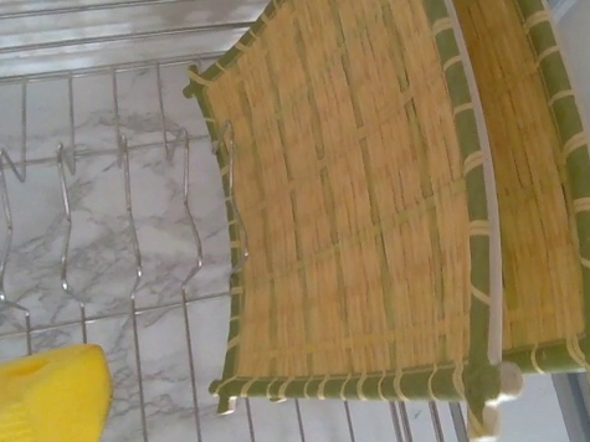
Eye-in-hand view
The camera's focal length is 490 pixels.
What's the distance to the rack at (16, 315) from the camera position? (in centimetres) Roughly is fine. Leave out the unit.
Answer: 32
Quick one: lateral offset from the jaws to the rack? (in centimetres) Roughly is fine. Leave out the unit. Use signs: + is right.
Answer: -22
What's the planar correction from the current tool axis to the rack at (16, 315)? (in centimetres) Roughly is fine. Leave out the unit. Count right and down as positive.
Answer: [-22, 14]
